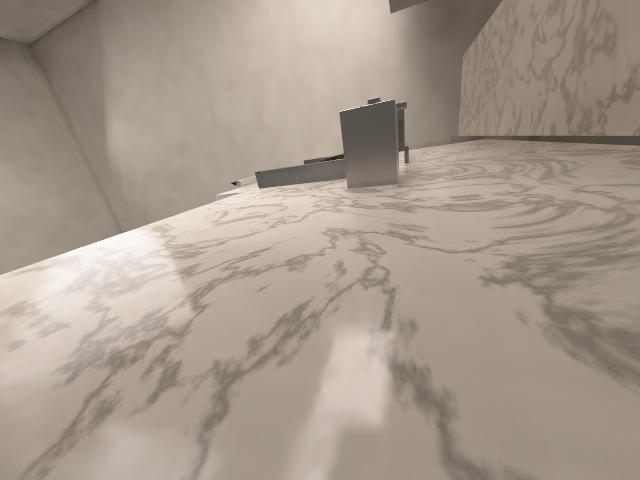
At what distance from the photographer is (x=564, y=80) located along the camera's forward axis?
618 millimetres

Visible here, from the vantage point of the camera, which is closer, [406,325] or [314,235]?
[406,325]

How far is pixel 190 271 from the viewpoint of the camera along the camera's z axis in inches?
12.46

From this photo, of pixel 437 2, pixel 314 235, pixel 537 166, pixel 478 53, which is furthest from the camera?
pixel 437 2

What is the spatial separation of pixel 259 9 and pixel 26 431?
3.013 metres

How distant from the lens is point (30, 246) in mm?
3148

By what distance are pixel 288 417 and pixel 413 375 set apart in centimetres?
7.2

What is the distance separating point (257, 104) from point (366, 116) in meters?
2.289

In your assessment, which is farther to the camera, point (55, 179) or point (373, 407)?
point (55, 179)

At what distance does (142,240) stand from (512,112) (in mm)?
1353

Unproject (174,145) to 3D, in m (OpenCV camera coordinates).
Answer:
(-1.929, -1.253, 3.032)

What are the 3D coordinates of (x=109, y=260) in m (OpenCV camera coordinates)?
(-0.387, 0.038, 0.421)

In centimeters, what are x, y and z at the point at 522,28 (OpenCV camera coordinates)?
(74.0, -77.3, 83.6)

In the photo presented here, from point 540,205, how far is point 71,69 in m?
5.133

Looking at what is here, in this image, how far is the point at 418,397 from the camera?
0.119 meters

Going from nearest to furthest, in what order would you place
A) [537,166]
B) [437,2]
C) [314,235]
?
[314,235], [537,166], [437,2]

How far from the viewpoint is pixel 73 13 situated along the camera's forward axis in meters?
2.752

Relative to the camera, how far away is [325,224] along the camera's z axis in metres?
0.419

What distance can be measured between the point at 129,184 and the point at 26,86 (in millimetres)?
1662

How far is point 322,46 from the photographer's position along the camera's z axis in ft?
6.774

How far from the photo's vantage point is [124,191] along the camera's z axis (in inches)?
146.42

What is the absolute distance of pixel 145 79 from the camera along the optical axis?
109.73 inches

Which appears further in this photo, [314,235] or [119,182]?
[119,182]
